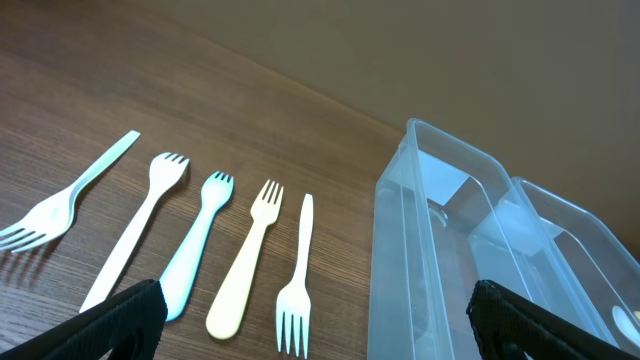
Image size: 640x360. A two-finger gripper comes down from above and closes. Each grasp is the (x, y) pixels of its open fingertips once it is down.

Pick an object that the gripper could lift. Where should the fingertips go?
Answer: [[132, 177], [189, 192]]

